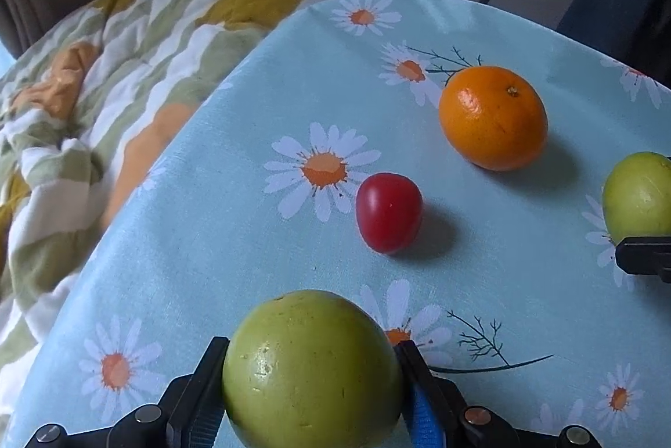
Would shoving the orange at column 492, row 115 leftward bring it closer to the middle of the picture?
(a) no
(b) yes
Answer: (b)
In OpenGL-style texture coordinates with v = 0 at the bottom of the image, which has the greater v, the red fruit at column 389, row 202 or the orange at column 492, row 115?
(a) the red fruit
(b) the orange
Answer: (b)
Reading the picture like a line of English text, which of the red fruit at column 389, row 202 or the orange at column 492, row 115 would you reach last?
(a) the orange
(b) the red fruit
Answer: (a)
